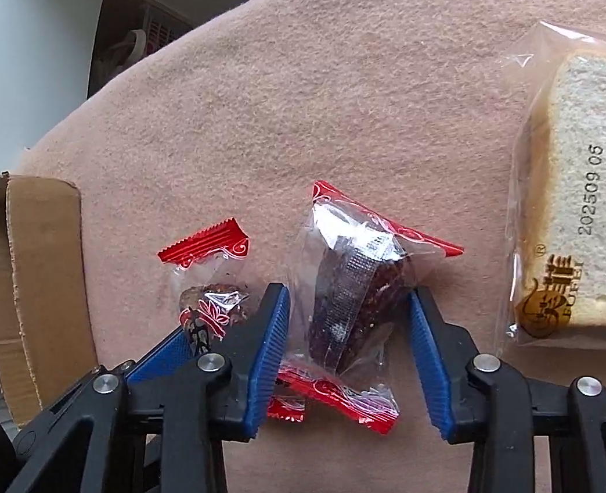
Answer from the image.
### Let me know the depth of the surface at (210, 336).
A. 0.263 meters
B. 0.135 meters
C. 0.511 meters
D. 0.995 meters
B

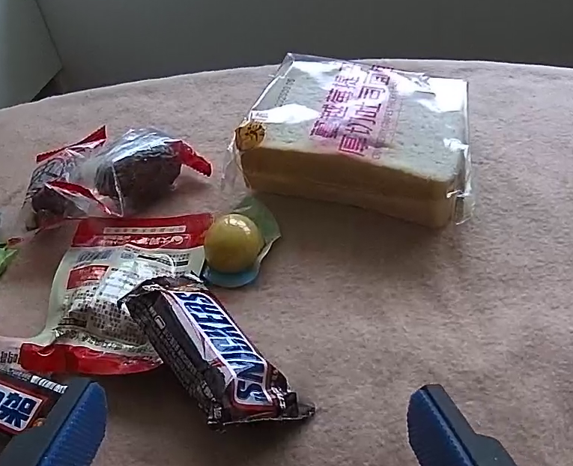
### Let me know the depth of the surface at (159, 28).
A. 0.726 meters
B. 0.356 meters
A

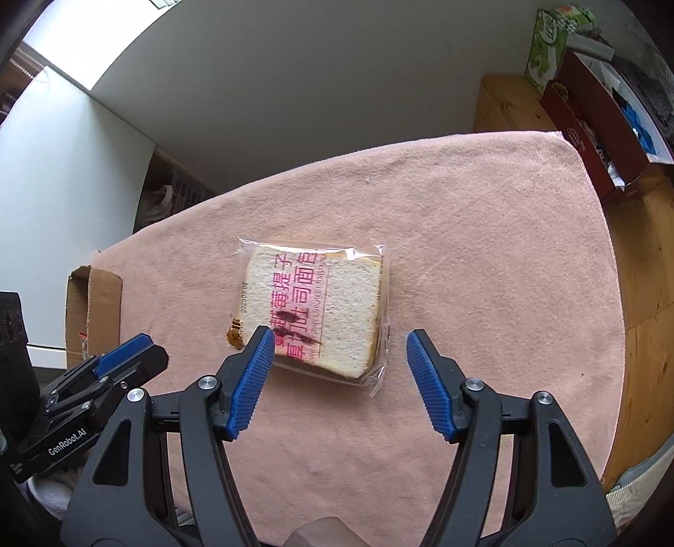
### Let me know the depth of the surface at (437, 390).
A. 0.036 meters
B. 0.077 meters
B

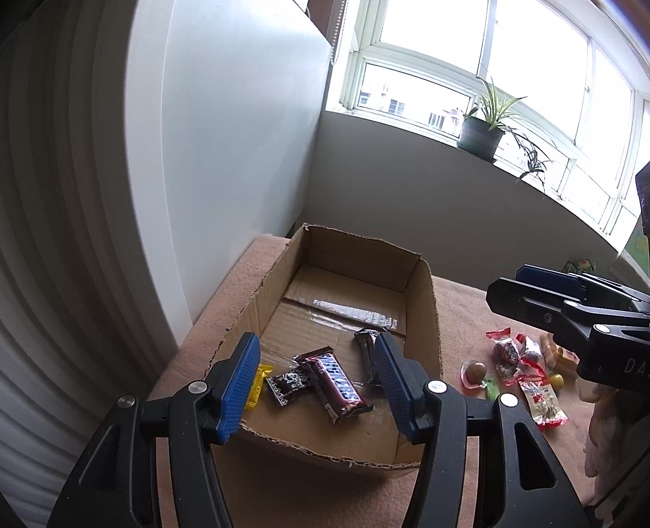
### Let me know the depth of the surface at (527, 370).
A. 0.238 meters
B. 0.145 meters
A

